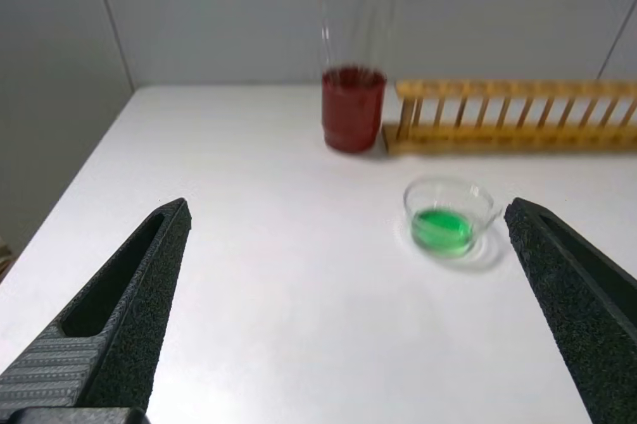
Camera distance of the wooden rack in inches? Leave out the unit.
21.0

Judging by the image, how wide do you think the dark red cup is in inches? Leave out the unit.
2.8

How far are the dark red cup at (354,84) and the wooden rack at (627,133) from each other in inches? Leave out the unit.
14.4

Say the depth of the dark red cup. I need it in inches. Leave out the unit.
20.5

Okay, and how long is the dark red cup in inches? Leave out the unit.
4.3

